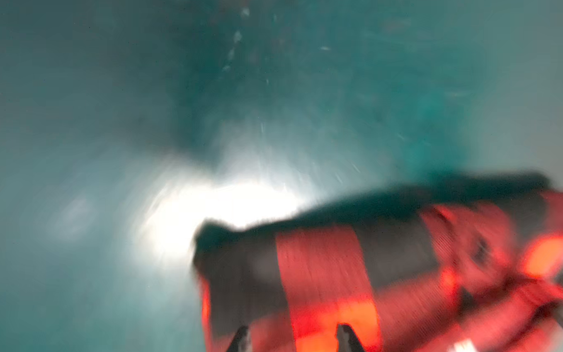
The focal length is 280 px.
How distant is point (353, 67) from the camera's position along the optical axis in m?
0.11

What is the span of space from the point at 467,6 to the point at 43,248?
19.3 cm

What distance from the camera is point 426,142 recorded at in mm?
138

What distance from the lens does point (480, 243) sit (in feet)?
0.48

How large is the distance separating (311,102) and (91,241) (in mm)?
104

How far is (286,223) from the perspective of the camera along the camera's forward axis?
137 millimetres

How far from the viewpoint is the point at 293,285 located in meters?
0.12

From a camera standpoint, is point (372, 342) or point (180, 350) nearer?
point (372, 342)

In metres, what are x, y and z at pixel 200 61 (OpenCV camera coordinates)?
(-0.027, -0.036, 0.099)

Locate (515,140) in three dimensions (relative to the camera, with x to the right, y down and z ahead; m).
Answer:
(0.135, -0.019, 0.154)

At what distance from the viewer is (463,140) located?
14.4 cm

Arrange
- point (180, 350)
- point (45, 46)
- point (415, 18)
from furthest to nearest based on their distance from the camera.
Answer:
1. point (180, 350)
2. point (415, 18)
3. point (45, 46)

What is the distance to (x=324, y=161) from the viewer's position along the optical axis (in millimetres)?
128

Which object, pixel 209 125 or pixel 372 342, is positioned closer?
pixel 209 125

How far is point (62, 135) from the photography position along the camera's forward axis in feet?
0.32

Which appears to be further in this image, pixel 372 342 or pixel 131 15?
pixel 372 342

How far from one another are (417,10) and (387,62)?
0.02m

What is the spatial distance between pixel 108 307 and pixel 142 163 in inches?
2.84

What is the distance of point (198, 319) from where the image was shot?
0.15 m

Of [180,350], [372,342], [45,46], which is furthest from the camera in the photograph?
[180,350]

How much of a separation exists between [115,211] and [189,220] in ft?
0.09

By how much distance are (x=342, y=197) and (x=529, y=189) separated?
0.14m

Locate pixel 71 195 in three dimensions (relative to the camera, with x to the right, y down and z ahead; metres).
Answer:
(-0.077, 0.007, 0.107)
